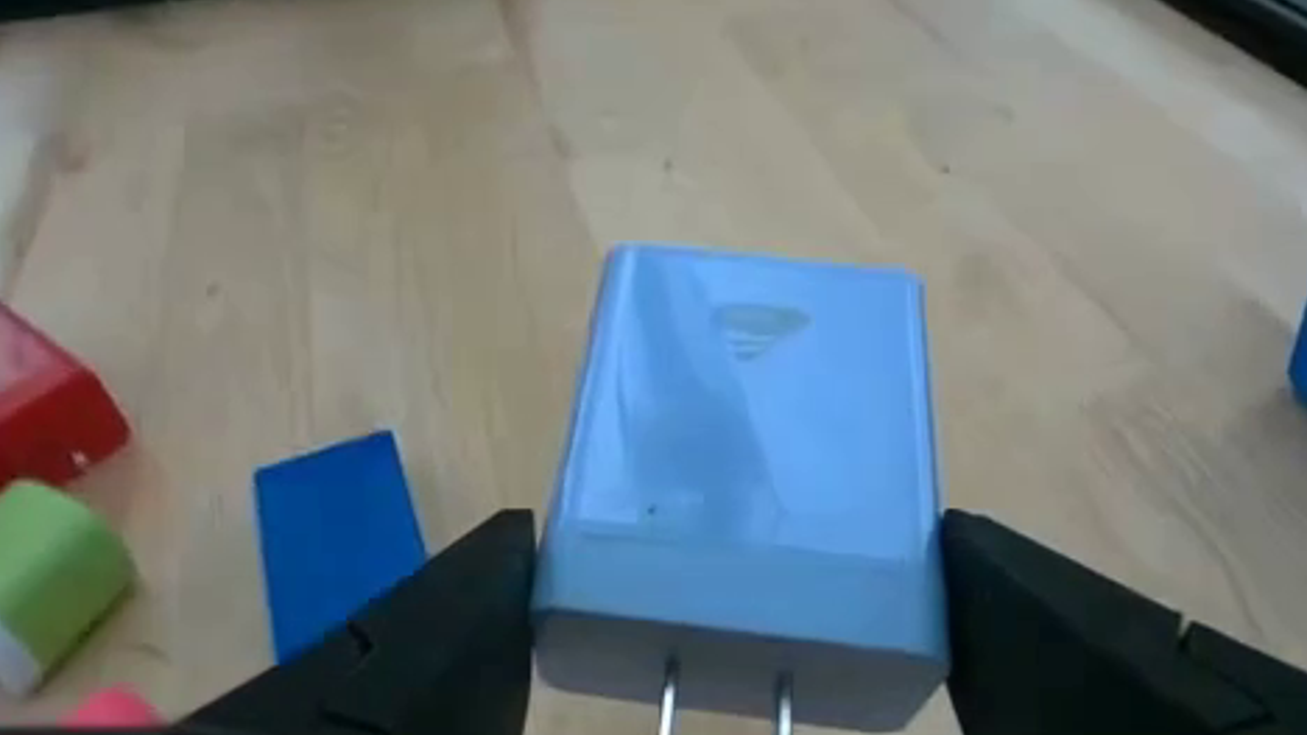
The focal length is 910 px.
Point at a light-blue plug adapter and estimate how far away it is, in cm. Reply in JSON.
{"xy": [752, 476], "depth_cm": 10.2}
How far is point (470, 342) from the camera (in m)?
0.268
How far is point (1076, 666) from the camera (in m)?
0.073
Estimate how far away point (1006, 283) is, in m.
0.282
